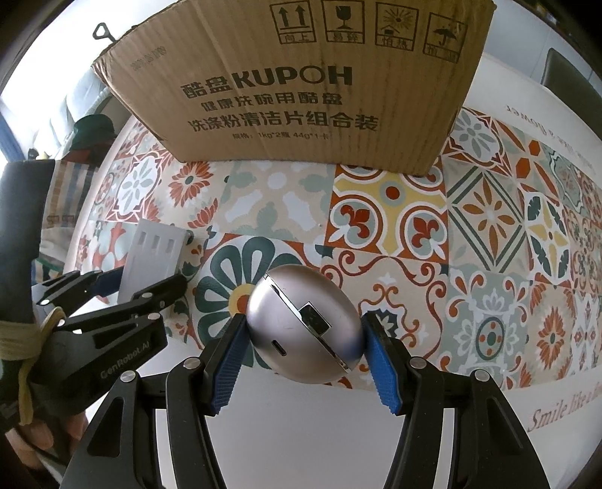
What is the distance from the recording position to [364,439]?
0.120 metres

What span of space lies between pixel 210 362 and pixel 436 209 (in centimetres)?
17.3

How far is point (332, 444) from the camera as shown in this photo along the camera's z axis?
4.82 inches

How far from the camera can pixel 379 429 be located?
0.396 feet

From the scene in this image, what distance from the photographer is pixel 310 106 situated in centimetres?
11.5

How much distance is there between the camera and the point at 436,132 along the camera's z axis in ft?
0.360

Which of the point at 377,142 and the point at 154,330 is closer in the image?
the point at 154,330

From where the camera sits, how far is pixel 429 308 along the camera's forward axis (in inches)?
5.38

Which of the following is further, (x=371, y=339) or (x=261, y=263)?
(x=261, y=263)

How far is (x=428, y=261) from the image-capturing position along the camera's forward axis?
0.474 ft

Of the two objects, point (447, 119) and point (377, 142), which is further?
point (377, 142)

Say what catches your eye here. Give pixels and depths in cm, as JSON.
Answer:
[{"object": "silver egg-shaped case", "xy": [304, 331], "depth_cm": 9.5}]

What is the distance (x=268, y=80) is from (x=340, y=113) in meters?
0.046

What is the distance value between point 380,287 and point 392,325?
0.026m

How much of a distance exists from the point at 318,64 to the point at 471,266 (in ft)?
0.533

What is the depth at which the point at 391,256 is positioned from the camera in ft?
0.490

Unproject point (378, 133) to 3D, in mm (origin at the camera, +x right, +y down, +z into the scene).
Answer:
(47, -79, 126)

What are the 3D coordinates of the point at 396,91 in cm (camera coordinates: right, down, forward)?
(4.7, -8.6, 9.0)
